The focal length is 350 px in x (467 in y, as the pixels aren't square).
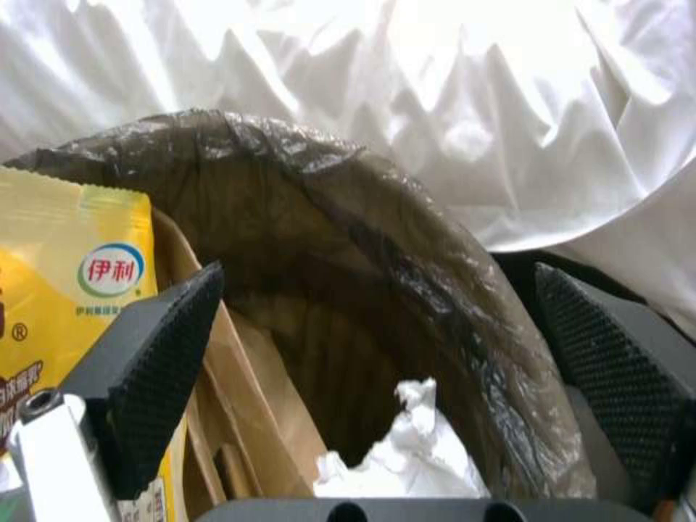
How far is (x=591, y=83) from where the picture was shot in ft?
1.001

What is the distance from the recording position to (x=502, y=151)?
0.311m

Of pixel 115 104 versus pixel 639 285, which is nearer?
pixel 115 104

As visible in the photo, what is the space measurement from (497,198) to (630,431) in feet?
0.846

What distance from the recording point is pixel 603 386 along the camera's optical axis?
0.089 metres

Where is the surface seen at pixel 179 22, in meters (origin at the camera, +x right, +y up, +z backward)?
(-0.130, 0.137, -0.269)

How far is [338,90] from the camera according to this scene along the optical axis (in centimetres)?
28.5

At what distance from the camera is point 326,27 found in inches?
11.02

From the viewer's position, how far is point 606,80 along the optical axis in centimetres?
30.9

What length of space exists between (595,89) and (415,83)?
0.521ft

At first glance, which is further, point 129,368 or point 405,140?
point 405,140

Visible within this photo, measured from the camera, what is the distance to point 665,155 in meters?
0.301

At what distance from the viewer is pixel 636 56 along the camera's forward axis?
11.83 inches

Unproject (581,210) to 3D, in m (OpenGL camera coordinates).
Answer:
(0.215, 0.034, -0.322)

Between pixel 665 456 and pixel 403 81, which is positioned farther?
pixel 403 81

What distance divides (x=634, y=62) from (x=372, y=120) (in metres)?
0.230

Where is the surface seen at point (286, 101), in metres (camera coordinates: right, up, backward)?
(-0.049, 0.095, -0.281)

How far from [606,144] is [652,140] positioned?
3.7 centimetres

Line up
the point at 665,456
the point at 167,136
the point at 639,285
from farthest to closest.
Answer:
the point at 639,285, the point at 167,136, the point at 665,456

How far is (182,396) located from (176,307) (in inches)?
0.75

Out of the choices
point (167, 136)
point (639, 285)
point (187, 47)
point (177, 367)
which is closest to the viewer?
point (177, 367)

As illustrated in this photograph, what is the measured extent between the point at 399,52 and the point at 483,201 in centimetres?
12.5

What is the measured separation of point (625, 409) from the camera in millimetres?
82
